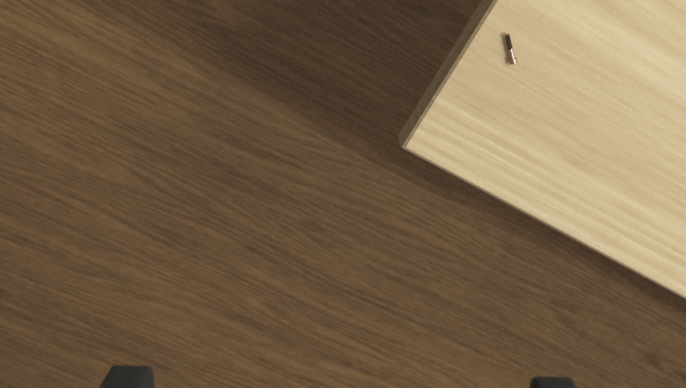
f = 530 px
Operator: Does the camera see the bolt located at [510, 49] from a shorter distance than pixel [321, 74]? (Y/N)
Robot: Y
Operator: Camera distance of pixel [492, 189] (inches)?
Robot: about 14.8 in
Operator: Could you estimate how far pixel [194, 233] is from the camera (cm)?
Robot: about 130.2 cm
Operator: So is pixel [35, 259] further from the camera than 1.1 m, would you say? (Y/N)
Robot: Y
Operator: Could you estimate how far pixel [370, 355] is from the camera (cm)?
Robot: about 145.2 cm
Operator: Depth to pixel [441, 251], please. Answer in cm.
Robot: about 131.8 cm
